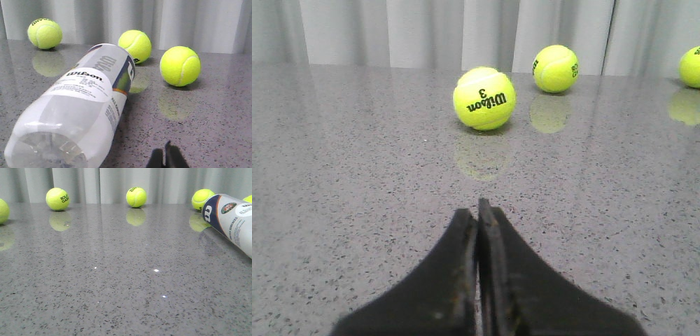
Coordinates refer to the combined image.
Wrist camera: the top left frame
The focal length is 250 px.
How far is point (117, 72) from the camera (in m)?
0.287
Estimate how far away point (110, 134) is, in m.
0.217
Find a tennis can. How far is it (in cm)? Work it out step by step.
Position in the image: (81, 119)
Edges: (42, 94), (112, 141)
Size in the image = √((112 - 42)² + (141 - 94)²) = 84 px
Real size ≈ 6.9 cm
Distance = focal length · real size / size in the image = 250 · 6.9 / 84 = 20.5 cm
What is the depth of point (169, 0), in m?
0.599
